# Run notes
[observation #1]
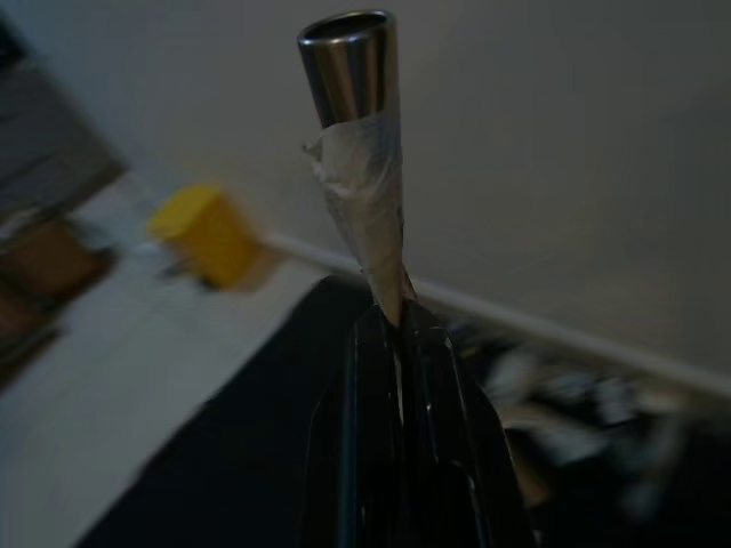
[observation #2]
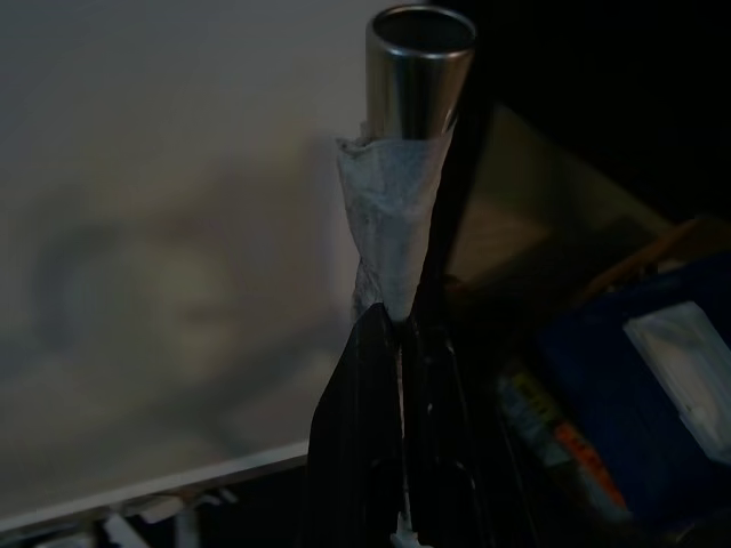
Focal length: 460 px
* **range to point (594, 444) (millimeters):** 576
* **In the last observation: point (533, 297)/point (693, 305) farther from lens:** point (533, 297)
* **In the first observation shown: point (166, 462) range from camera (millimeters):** 943
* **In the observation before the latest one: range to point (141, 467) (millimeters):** 955
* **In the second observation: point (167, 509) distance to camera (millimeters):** 649
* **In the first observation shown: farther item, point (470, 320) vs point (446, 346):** point (470, 320)
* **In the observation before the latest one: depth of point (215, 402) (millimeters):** 1011
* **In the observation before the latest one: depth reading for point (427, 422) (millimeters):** 69
